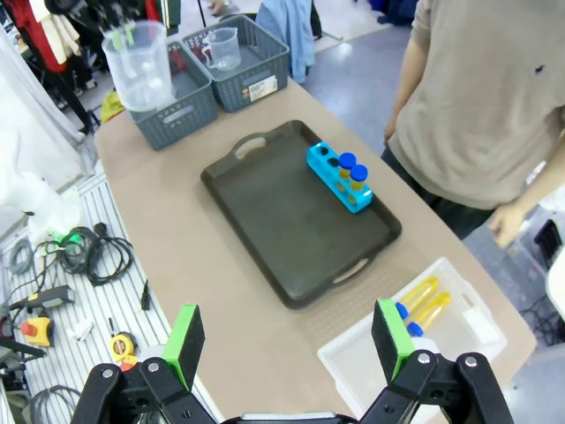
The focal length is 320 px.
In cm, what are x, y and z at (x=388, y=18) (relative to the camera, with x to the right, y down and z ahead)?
(104.0, -195.4, 260.9)

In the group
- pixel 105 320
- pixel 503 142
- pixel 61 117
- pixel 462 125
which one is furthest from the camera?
pixel 61 117

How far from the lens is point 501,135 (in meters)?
0.50

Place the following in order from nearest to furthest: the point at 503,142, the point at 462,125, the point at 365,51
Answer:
the point at 503,142 → the point at 462,125 → the point at 365,51

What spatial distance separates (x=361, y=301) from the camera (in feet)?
1.93

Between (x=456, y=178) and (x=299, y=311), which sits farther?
(x=456, y=178)

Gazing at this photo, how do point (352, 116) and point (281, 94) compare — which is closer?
point (281, 94)

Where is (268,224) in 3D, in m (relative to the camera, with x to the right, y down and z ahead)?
(-0.030, 0.014, 0.676)

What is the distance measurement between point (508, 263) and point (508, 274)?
0.07m

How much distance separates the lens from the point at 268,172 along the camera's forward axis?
0.74 m

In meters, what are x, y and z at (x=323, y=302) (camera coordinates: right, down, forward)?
(0.077, 0.161, 0.595)

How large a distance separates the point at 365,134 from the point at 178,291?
1671mm

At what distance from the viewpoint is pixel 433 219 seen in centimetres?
65.1

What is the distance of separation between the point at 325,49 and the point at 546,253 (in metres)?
2.19

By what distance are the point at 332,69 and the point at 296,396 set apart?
2.32 metres

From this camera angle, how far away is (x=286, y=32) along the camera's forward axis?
1.70 metres

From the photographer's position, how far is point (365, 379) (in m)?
0.52

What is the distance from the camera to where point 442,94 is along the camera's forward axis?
1.839 feet

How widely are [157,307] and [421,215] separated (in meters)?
0.67

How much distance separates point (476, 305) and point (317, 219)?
0.36 metres

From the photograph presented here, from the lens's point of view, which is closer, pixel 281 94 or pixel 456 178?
pixel 456 178

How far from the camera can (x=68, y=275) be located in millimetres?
803

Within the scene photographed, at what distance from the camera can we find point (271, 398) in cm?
51.7
